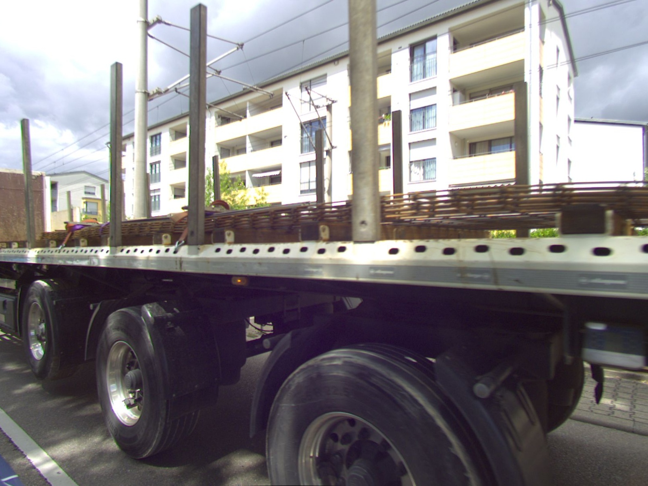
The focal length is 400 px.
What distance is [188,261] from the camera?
2.46 metres

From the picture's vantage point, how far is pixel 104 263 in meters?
2.75

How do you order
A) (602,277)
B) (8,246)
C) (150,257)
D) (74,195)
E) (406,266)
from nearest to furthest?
1. (602,277)
2. (406,266)
3. (150,257)
4. (8,246)
5. (74,195)

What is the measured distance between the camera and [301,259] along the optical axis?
184 centimetres

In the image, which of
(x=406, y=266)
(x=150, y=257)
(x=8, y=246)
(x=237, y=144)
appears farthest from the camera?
(x=8, y=246)

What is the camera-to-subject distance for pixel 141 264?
2519 millimetres

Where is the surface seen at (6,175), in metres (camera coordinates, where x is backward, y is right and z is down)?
(-9.43, -7.81, -1.61)

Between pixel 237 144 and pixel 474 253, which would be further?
pixel 237 144

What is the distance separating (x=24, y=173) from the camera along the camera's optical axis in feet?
32.0

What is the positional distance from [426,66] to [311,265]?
1151mm

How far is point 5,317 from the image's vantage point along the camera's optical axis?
21.4ft

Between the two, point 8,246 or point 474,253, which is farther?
point 8,246

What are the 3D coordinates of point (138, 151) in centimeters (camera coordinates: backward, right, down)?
(-244, -116, -55)

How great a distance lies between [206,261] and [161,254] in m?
0.26

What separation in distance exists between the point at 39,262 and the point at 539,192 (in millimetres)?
4235

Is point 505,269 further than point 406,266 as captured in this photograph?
No

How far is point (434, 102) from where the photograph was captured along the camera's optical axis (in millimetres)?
1308

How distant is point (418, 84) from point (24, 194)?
1152 cm

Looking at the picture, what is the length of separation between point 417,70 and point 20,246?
5.20 metres

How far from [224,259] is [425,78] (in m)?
1.48

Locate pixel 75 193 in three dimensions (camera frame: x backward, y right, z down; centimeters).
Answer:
(-909, -583, -112)

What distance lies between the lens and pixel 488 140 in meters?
1.25

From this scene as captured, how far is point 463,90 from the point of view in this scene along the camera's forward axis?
1.28 metres
